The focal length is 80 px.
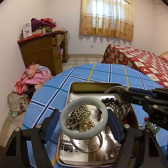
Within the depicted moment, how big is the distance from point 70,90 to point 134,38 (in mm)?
2535

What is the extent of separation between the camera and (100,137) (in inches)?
5.43

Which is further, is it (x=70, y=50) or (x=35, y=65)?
(x=70, y=50)

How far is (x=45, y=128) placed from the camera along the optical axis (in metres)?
0.066

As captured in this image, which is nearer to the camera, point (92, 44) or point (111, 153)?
point (111, 153)

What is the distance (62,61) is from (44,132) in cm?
200.9

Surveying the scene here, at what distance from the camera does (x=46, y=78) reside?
3.183 ft

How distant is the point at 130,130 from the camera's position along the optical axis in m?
0.061

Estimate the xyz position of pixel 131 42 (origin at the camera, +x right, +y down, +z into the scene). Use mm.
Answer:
(1405, -1260, 1807)

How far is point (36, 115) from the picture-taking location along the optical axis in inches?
6.49

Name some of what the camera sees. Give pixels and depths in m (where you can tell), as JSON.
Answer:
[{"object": "pale green jade bangle", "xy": [83, 118]}, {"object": "brown wooden cabinet", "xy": [42, 51], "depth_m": 0.943}, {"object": "red patterned cover", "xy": [146, 64], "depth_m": 0.514}, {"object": "thin silver wire bangle", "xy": [88, 144]}, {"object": "shallow rectangular metal tin", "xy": [95, 86], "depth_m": 0.227}]

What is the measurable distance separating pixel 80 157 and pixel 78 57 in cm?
229.1

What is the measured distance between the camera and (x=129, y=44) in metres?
1.880

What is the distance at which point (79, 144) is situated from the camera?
123 millimetres

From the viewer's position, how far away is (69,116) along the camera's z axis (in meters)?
0.168

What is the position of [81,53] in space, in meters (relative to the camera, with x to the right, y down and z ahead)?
(-0.057, -0.880, 2.141)

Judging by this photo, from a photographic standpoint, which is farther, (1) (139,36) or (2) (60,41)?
(1) (139,36)

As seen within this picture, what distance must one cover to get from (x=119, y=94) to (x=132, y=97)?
0.133 m
